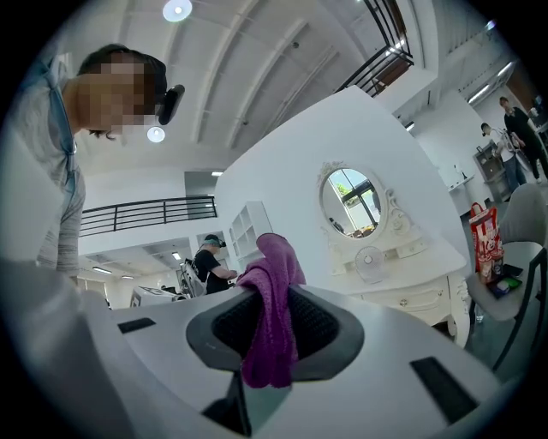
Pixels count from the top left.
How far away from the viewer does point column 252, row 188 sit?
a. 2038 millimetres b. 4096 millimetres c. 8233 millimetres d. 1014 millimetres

a

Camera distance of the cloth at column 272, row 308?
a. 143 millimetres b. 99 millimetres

b

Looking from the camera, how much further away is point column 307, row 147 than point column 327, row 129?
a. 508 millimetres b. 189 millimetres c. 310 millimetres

b

